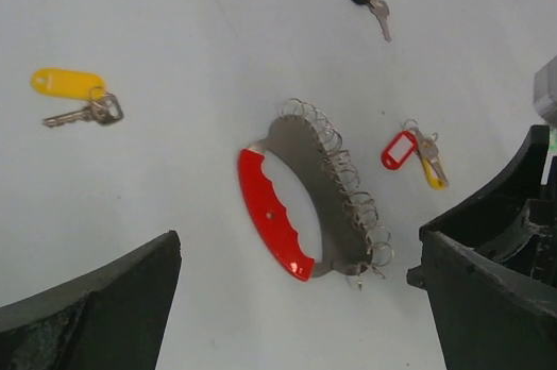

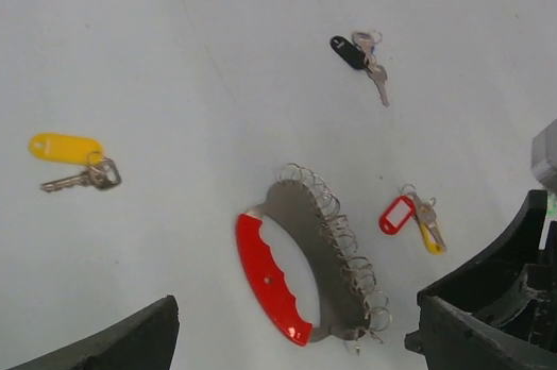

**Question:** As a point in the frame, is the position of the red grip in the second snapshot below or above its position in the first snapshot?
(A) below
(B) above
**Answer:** A

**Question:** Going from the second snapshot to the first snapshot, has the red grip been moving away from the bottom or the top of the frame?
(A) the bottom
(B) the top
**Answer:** A

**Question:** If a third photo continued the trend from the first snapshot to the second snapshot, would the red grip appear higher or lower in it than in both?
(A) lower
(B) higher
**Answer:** A

